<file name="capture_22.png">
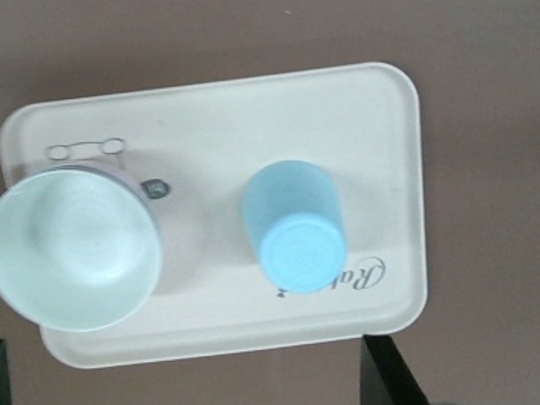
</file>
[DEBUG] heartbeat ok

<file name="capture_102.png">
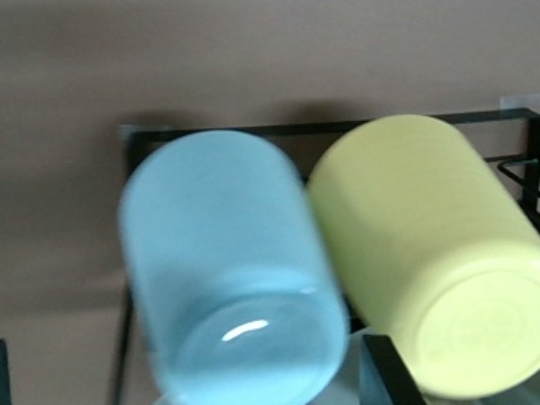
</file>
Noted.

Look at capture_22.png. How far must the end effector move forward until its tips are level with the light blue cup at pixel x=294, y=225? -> Roughly 19.9 cm ahead of the tips.
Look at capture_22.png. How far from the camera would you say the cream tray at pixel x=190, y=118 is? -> Looks like 43.6 cm.
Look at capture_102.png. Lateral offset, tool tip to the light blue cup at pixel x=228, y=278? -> It's 1.1 cm to the right.
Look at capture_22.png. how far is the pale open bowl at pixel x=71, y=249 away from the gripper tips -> The pale open bowl at pixel x=71, y=249 is 29.8 cm away.
